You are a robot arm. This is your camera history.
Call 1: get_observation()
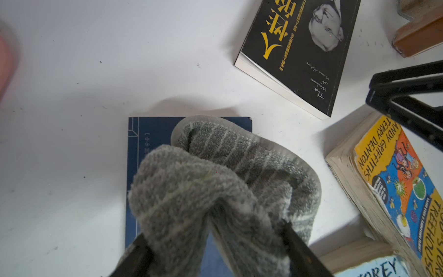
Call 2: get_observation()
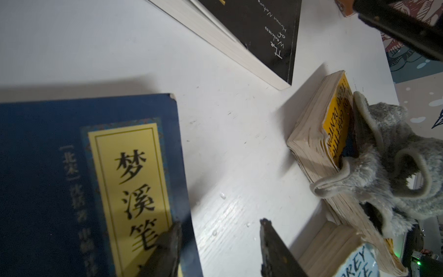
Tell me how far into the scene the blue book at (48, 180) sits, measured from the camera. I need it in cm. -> 7cm
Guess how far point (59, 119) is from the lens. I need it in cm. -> 7cm
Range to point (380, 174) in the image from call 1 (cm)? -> 21cm
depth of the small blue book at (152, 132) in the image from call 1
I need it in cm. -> 17cm
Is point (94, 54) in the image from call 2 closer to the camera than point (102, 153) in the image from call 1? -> Yes
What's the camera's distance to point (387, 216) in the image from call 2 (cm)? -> 16cm
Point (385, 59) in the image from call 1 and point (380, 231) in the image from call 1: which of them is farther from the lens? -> Point (385, 59) in the image from call 1
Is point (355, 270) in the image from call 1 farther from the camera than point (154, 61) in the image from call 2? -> Yes
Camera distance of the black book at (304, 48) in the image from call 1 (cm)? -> 22cm
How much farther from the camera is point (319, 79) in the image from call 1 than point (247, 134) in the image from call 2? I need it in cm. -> 8cm
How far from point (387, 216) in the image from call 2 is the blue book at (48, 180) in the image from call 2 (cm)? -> 25cm
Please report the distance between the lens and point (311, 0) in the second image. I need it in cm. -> 22cm
